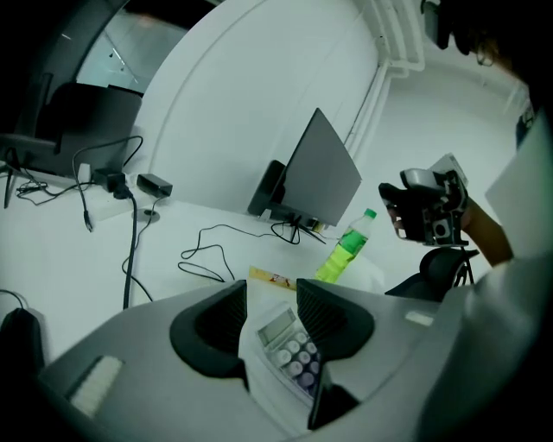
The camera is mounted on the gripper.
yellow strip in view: Yes
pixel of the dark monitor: [325, 172]
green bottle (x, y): [346, 251]
